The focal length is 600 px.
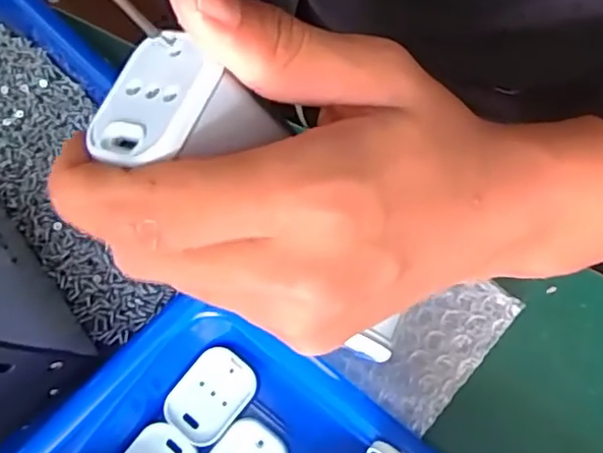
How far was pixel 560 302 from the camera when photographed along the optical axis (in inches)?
10.41

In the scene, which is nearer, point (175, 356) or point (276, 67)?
point (276, 67)

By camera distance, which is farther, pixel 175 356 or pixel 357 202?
pixel 175 356

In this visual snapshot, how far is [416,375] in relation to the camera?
0.26m

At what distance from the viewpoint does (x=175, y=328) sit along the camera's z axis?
0.26 metres

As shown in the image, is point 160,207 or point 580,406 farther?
point 580,406

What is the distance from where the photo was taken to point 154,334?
26.1 centimetres

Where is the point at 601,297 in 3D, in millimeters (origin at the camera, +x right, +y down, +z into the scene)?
(139, 33, 264)

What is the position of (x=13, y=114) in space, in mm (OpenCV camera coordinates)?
(-145, -57, 331)

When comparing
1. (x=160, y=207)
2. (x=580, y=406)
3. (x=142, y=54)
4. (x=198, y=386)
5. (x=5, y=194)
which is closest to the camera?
(x=160, y=207)

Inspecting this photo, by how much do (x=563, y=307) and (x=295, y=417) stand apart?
0.13 m

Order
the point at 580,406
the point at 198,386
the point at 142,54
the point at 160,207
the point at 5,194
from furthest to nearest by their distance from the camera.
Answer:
1. the point at 5,194
2. the point at 198,386
3. the point at 580,406
4. the point at 142,54
5. the point at 160,207

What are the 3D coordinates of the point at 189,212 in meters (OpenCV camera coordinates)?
(-0.025, -0.003, 0.145)

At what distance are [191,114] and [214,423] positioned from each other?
6.46 inches

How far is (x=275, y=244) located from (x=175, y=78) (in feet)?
0.16

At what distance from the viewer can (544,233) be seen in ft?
0.63

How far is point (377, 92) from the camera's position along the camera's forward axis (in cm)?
16.3

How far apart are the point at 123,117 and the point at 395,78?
7.2cm

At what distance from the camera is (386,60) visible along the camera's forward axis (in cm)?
16.5

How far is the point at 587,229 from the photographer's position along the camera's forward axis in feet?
0.63

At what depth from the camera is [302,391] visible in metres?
0.27

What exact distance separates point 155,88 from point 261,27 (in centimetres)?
3.2

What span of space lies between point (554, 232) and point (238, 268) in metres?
0.10
